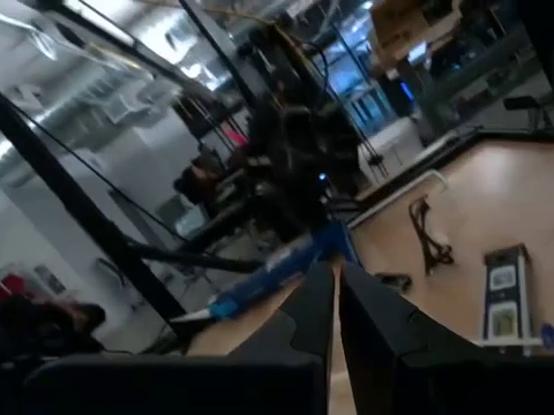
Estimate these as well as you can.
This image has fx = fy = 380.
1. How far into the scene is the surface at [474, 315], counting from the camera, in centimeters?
~34.1 centimeters.
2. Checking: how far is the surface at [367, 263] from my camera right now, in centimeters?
~58.0 centimeters.
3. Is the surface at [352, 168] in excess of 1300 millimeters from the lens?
No.
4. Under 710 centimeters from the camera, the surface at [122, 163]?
Yes.
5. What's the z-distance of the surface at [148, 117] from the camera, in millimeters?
~3996 millimeters.
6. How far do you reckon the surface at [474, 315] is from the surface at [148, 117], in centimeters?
~409.0 centimeters.
